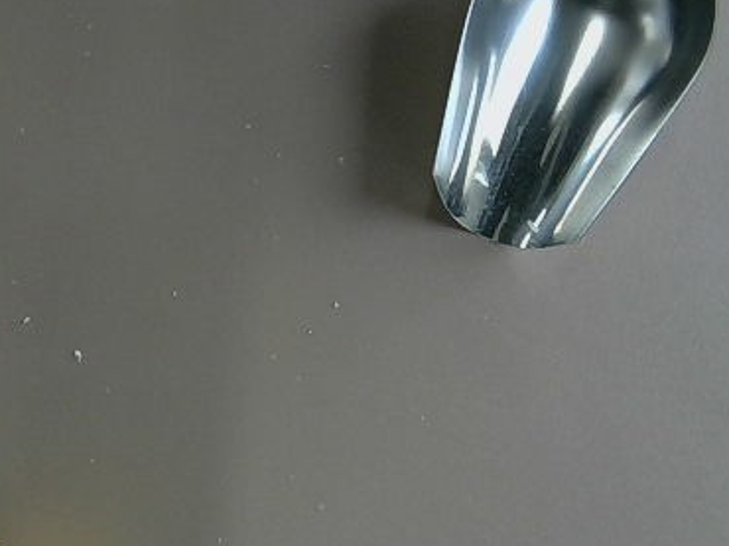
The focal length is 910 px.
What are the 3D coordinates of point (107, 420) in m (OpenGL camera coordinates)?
(-0.112, -0.064, -0.399)

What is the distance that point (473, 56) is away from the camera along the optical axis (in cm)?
37.7

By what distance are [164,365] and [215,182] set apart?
8.3 centimetres

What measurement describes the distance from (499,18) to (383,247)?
0.110 metres

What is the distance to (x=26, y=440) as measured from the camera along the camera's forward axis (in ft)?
1.305

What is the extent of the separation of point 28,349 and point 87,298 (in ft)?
0.110

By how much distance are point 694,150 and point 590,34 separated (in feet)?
0.240

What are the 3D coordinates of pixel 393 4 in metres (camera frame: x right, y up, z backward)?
(0.013, 0.121, -0.406)

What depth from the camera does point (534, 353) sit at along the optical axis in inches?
15.91

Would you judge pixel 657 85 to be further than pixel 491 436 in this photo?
No

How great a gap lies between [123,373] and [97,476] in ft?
0.148

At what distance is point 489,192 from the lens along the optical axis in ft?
1.291

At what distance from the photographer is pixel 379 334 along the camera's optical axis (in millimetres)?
403

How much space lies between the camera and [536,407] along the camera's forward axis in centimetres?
40.4

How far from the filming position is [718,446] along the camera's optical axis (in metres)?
0.405

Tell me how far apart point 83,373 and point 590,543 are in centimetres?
23.3

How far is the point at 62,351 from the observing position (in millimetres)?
399

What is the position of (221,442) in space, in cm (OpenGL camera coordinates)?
(-6.2, -7.4, -40.0)

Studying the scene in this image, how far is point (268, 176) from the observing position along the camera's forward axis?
15.85 inches
